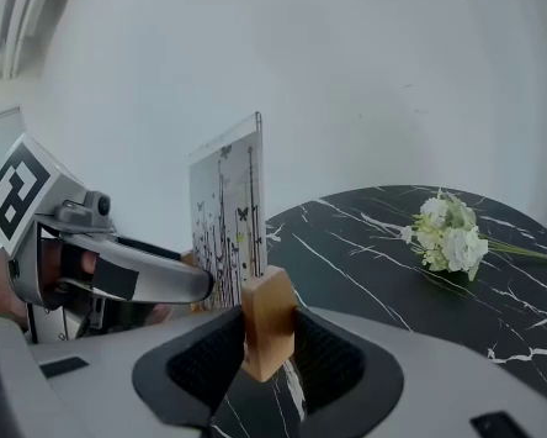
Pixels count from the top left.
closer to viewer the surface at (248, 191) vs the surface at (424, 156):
The surface at (248, 191).
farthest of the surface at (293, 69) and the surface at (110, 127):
The surface at (110, 127).
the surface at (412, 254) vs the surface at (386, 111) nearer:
The surface at (412, 254).
